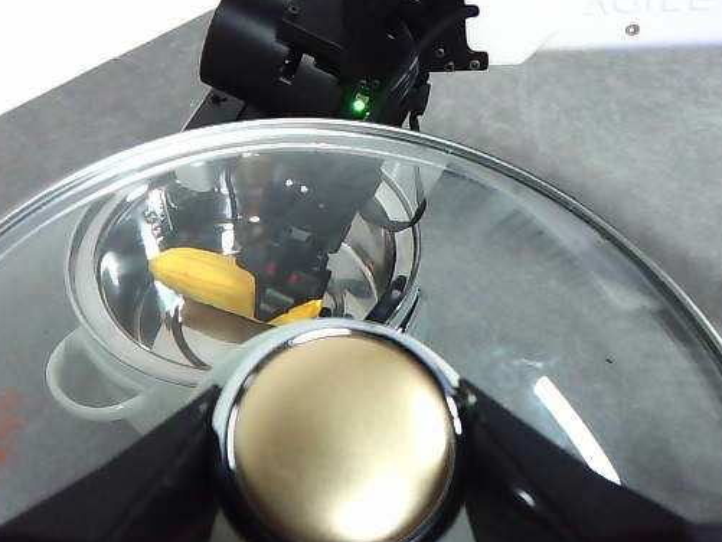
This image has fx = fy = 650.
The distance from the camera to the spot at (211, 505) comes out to 4.4 inches.
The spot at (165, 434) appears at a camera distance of 4.1 inches.
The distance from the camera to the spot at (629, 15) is 10.8 inches.
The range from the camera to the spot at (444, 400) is 4.4 inches.
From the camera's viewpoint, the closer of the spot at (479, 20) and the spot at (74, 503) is the spot at (74, 503).
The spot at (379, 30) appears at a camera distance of 12.0 inches.
